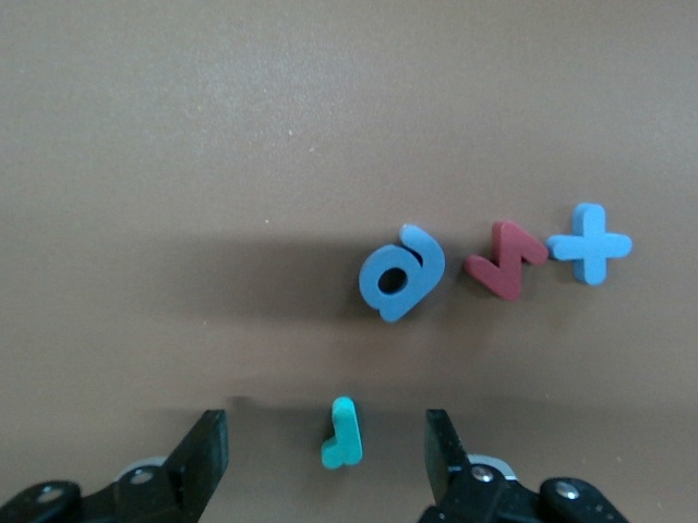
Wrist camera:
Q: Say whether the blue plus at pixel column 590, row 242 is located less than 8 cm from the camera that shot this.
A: No
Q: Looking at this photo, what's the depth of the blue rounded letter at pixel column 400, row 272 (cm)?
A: 15.9 cm
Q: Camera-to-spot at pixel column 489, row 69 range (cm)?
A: 15.0 cm
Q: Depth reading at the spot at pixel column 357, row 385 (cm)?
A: 17.0 cm
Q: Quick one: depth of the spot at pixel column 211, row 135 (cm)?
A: 15.0 cm
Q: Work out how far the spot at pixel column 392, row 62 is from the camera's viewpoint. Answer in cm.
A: 14.8 cm
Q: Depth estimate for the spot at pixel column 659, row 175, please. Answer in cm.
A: 16.0 cm
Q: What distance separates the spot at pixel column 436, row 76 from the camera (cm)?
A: 15.0 cm
